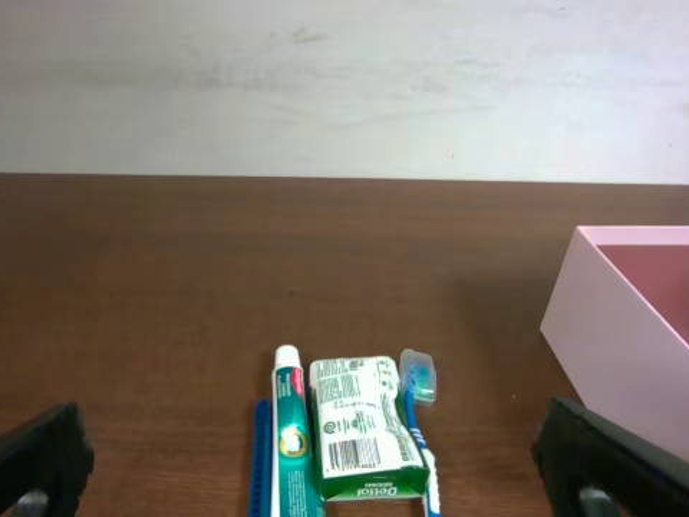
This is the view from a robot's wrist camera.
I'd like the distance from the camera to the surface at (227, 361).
33.6 cm
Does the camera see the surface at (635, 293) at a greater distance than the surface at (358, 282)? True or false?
false
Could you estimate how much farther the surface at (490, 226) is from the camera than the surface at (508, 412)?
21.8 cm
